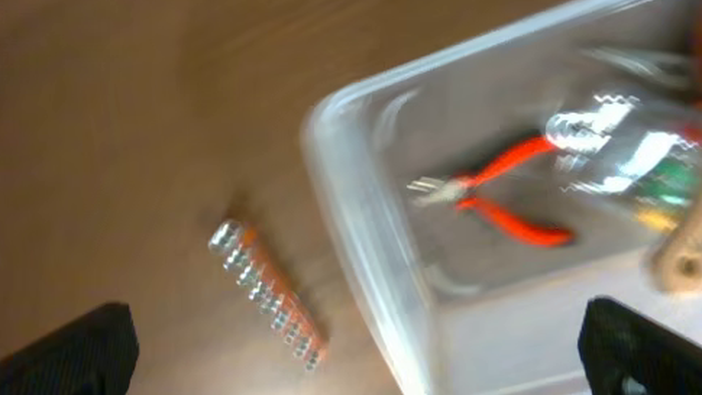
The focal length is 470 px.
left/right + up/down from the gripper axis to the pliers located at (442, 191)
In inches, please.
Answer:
2.1 in to the right; 3.3 in down
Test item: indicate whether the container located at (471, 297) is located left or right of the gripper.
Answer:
Right
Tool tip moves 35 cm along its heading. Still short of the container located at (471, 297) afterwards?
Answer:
No
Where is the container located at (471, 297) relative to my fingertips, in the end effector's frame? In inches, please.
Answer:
3.0 in to the right; 6.3 in down; 7.2 in forward
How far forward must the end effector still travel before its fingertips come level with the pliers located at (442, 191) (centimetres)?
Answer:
Approximately 19.8 cm
